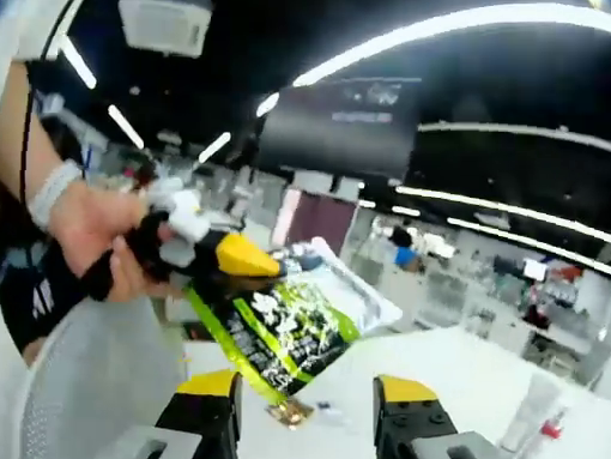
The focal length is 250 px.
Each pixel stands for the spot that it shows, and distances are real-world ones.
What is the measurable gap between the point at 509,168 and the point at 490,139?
2.444 feet

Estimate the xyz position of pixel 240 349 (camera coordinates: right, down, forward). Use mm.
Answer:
(-40, 72, 139)

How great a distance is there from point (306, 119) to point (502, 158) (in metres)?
3.314

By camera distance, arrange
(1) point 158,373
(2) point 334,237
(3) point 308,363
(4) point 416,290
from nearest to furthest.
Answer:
(3) point 308,363
(1) point 158,373
(2) point 334,237
(4) point 416,290

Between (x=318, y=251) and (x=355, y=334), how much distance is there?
0.082 meters

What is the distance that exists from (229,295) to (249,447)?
0.774 ft

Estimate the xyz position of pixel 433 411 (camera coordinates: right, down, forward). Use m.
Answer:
(0.045, 0.062, 0.063)

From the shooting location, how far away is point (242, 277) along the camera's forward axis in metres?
0.184

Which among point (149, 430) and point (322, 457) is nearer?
point (149, 430)

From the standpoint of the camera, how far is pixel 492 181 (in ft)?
10.860

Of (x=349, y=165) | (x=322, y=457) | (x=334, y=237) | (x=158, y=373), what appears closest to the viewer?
(x=322, y=457)

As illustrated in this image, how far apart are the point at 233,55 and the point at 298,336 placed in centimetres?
305.0

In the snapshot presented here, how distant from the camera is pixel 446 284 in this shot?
1.819 meters

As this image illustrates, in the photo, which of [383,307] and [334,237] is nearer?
[383,307]

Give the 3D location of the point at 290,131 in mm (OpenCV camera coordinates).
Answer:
(-52, -351, 856)

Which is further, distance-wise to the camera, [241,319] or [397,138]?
[397,138]

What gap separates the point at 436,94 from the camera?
2.161 meters

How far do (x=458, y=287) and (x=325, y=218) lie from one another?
1.538 metres

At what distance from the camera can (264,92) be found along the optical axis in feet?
9.772

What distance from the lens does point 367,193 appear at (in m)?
5.557

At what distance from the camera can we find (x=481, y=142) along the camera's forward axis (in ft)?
8.472

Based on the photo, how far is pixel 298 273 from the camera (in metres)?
0.194

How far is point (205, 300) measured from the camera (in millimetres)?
164
